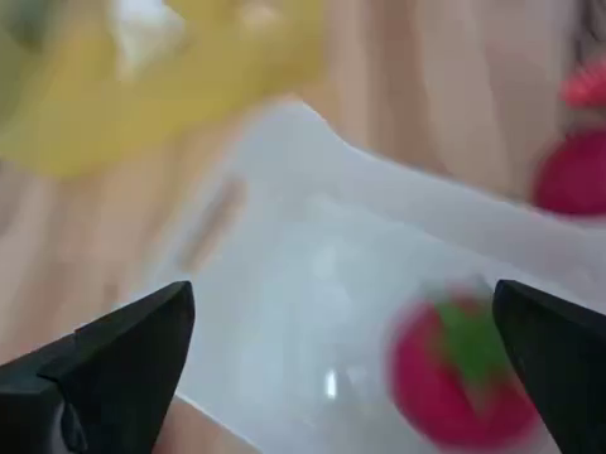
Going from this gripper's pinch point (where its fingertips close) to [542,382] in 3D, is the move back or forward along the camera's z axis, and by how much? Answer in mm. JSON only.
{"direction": "back", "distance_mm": 22}

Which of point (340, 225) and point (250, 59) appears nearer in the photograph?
point (340, 225)

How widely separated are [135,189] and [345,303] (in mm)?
176

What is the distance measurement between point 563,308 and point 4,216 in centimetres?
36.8

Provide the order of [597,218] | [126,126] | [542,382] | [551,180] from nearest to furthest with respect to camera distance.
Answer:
[542,382]
[597,218]
[551,180]
[126,126]

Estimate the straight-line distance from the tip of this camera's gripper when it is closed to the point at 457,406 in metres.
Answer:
0.073

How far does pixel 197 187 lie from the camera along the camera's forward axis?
0.288 meters

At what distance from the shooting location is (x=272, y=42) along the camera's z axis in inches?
11.70

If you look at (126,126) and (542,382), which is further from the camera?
(126,126)

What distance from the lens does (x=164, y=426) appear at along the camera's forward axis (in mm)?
224

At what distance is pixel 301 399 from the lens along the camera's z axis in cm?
21.0

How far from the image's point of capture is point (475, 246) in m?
0.222

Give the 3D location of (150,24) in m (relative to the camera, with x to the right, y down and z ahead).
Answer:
(-0.116, -0.154, 0.312)

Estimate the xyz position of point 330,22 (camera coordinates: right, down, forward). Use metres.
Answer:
(0.022, -0.165, 0.330)

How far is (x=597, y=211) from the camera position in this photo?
0.174 meters

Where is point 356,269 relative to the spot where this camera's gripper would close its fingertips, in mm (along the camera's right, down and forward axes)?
(20, 4, 125)

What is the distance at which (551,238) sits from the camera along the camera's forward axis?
0.186m

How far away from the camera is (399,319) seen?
0.217m

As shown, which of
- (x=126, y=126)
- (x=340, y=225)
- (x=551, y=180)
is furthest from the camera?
(x=126, y=126)

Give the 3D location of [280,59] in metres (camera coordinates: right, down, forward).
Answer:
(-0.017, -0.126, 0.310)

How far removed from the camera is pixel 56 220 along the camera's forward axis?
302mm

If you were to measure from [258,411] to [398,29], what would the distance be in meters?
0.284

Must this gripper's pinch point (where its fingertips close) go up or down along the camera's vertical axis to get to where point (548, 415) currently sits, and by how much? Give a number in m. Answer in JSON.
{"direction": "down", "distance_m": 0.020}

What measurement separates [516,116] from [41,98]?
15.09 inches

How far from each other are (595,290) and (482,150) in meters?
0.102

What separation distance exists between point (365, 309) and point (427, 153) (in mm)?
109

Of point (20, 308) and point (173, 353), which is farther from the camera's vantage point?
point (20, 308)
